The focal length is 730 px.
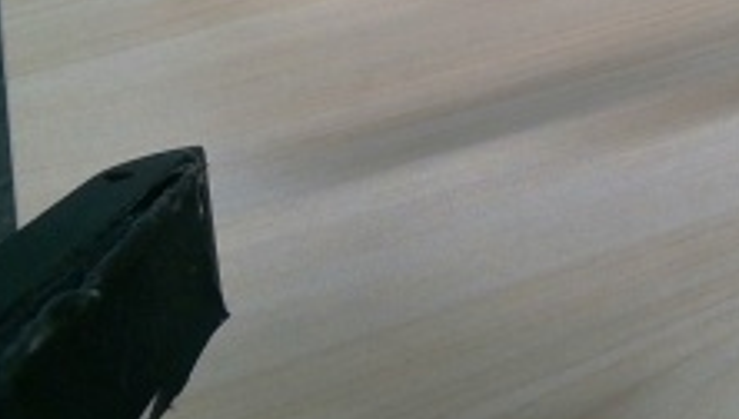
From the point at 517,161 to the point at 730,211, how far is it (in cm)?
4.9

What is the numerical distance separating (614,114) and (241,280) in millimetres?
89

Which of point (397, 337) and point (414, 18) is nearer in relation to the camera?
point (397, 337)

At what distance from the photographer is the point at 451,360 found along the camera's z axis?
0.482ft

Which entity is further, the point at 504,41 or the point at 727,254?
the point at 504,41

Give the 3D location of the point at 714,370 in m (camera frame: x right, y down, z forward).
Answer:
(0.069, 0.033, 0.139)

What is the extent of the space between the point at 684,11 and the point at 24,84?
0.518ft

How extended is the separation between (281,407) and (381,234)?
0.039 metres

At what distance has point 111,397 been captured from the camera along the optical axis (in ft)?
0.258

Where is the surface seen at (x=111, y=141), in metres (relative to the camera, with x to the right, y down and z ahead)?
(-0.056, -0.016, 0.173)

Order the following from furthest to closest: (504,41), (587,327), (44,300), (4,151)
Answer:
1. (4,151)
2. (504,41)
3. (587,327)
4. (44,300)

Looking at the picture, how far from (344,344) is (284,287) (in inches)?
0.68

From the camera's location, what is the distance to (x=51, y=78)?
18.0 centimetres

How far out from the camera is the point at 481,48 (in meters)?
0.170

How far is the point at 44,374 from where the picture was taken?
69 millimetres

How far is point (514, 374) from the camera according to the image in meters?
0.145

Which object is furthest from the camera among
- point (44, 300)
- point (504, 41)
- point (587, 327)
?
point (504, 41)

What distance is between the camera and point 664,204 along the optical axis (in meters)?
0.152

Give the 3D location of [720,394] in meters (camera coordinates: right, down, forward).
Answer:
(0.070, 0.037, 0.138)

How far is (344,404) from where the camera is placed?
0.483ft

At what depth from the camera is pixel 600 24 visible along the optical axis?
0.168 m

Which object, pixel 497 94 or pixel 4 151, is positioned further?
pixel 4 151
